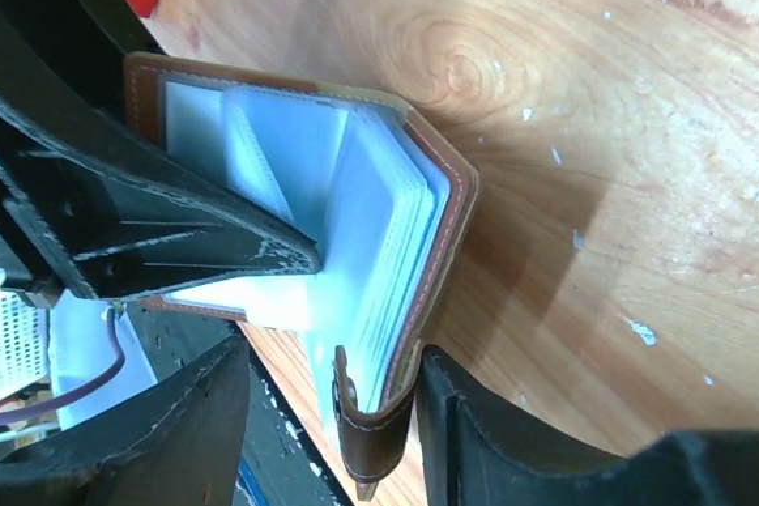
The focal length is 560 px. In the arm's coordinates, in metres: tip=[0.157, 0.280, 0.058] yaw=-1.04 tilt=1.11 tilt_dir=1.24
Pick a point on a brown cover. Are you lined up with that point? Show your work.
Brown cover: pixel (372, 432)
Spot straight below the gripper: (350, 346)
Gap right in the image ~ 0.011 m
Gap up in the image ~ -0.021 m
Image right, in the arm's axes = (cos(yaw), sin(yaw)) = (cos(-1.04), sin(-1.04)) = (0.506, -0.862)
Image up, in the arm's axes = (-sin(yaw), cos(yaw)) = (0.862, 0.506)
Move = gap right * image right + gap up * image up = 0.011 * (0.506, -0.862) + (-0.021) * (0.862, 0.506) = (-0.013, -0.020) m
Goal = tip + move = (0.157, 0.280) + (-0.013, -0.020) = (0.144, 0.260) m
Distance to move = sqrt((-0.013)**2 + (-0.020)**2) = 0.024 m
Lined up (within 0.02 m)? 0.024 >= 0.02, so no
